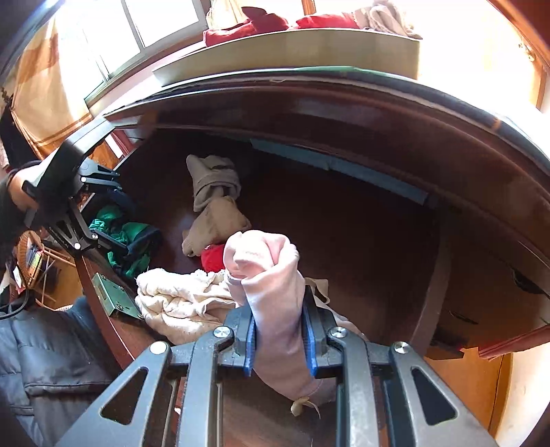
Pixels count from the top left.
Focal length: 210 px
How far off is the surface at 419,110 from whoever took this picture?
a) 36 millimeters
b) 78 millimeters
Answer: b
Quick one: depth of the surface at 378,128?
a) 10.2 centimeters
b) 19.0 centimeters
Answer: a
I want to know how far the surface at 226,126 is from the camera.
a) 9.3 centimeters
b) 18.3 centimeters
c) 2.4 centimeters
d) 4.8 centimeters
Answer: b
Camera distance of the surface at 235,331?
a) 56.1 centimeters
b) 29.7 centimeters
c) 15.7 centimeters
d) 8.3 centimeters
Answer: d
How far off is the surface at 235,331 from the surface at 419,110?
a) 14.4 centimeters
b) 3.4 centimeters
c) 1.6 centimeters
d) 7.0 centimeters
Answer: a
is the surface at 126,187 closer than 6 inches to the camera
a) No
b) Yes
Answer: a
